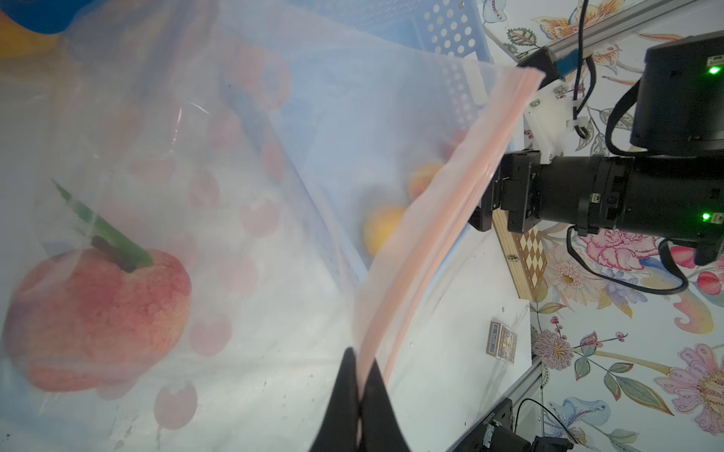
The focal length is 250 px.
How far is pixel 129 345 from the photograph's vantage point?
0.169 meters

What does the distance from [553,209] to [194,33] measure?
0.324 meters

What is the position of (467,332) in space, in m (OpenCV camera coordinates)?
(0.191, 0.184, 0.445)

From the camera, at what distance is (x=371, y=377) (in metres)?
0.077

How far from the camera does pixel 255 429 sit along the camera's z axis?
0.728 feet

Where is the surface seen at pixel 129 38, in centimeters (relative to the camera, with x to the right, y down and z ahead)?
(-16.0, -11.9, 17.7)

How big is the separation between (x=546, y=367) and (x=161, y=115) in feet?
2.966

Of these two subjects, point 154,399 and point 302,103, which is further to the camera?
point 302,103

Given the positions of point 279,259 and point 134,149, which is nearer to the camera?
point 134,149

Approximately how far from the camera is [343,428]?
0.061 meters

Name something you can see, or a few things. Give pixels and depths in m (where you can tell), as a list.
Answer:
- zip-top bag (274, 176): 0.236 m
- reddish peach (93, 316)

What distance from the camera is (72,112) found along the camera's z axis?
0.522 ft

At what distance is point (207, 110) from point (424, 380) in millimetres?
406

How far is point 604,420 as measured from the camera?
1.888 ft

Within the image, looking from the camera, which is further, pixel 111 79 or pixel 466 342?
pixel 466 342

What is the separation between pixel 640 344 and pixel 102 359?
2.825 ft

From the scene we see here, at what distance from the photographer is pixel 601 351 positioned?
580 millimetres

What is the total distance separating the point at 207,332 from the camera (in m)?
0.201
